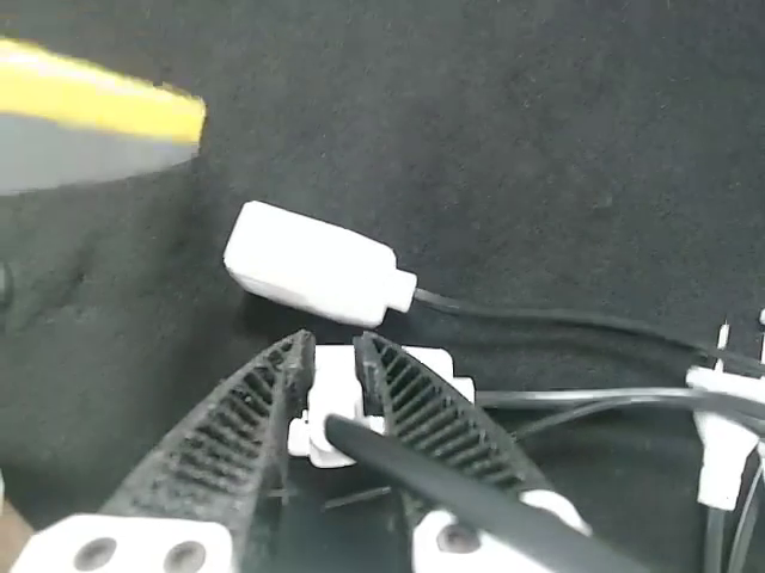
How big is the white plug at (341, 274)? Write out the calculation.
Actual size ≈ 5.7 cm
Endpoints: (229, 240), (413, 297)
Apparent size = √((413 - 229)² + (297 - 240)²) = 193 px
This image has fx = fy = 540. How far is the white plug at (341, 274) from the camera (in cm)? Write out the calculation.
Depth = focal length × actual size / apparent size = 540 × 5.7 / 193 = 15.9 cm
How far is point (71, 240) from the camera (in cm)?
19.9
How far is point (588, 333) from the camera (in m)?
0.174
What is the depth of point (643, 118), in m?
0.191
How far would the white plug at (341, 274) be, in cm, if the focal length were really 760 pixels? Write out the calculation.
Depth = focal length × actual size / apparent size = 760 × 5.7 / 193 = 22.4 cm
